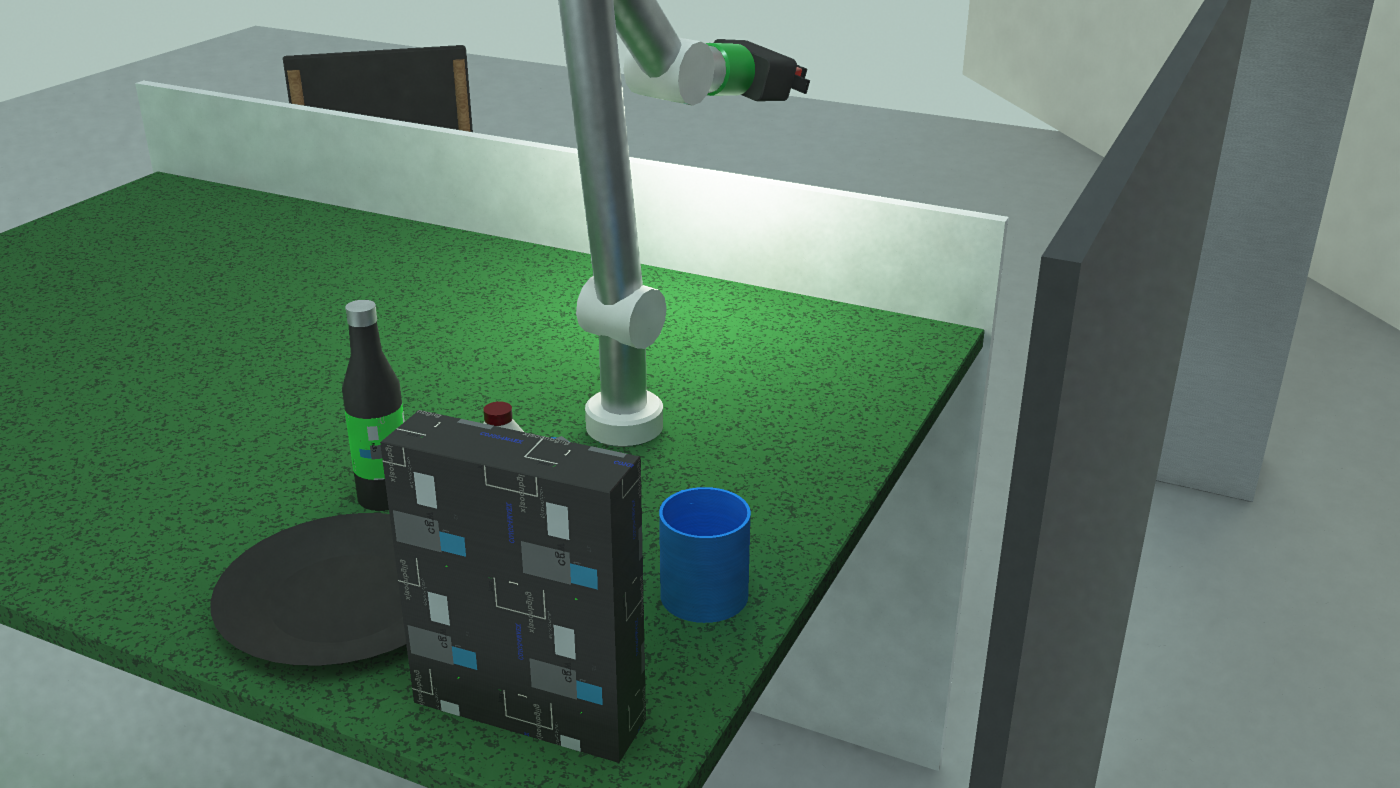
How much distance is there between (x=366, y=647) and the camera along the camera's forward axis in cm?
121.3

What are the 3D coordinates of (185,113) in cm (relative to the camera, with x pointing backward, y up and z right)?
(-232.1, 49.3, -90.4)

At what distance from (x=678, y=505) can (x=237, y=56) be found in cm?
583.2

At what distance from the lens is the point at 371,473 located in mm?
1412

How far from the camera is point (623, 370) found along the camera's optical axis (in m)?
1.525

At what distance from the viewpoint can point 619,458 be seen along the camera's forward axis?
101.7 centimetres

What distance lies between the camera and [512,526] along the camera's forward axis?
40.40 inches

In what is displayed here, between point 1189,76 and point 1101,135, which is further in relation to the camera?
point 1101,135

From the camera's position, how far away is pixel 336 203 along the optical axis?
2.260 m

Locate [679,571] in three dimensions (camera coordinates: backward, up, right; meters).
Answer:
(-1.247, -0.168, -0.019)

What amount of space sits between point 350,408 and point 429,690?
0.359 metres

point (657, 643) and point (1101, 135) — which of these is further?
point (1101, 135)

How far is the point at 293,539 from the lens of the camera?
1.359m

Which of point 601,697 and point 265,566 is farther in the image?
point 265,566

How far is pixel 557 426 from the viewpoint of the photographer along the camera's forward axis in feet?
5.242

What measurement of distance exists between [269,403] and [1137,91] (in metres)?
3.995

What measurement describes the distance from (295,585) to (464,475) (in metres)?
0.384

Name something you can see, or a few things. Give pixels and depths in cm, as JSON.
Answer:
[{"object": "bottle", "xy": [369, 404], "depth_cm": 137.2}, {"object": "plate", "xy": [314, 593], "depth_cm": 129.9}]
